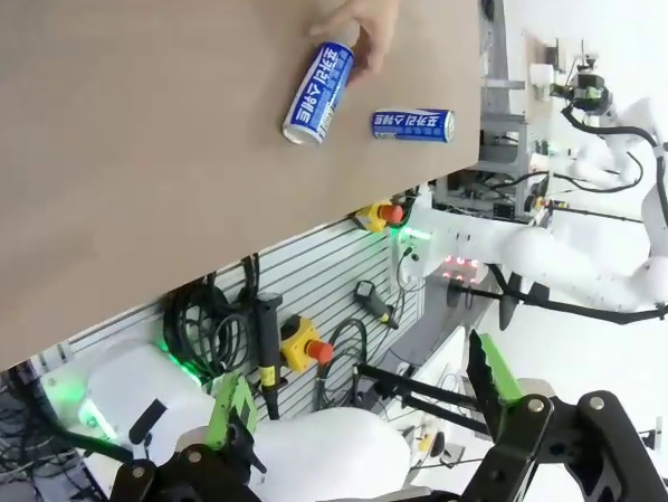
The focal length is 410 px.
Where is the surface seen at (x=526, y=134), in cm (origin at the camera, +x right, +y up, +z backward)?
(117.2, 71.2, -221.1)

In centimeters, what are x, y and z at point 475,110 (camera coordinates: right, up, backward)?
(38.3, 38.3, -101.1)

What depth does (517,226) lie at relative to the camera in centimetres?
92.5

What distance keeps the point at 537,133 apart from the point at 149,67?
2661mm

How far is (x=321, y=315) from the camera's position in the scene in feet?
2.860

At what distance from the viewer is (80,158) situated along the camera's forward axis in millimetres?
301

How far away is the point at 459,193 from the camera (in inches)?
112.30

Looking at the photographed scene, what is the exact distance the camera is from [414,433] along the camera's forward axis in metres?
1.190

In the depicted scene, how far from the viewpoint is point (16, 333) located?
274 millimetres

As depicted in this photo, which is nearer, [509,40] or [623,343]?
[623,343]

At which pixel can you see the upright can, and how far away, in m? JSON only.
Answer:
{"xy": [413, 125], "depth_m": 0.596}

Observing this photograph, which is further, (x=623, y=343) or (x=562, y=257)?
(x=623, y=343)

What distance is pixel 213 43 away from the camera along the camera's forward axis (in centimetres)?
38.1

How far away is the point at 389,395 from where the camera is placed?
1032mm

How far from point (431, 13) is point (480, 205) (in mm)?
2117

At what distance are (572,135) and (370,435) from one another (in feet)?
12.232

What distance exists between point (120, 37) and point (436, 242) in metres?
0.859
